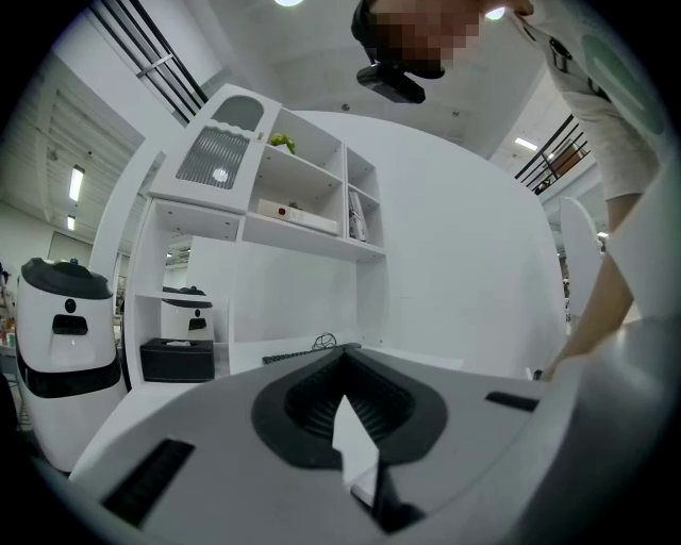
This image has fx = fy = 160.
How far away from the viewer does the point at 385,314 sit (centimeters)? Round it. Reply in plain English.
Somewhere near 81 centimeters.
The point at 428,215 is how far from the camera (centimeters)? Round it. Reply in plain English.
The depth is 106 centimeters.
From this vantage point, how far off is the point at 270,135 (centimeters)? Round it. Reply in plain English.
58 centimeters from the camera.
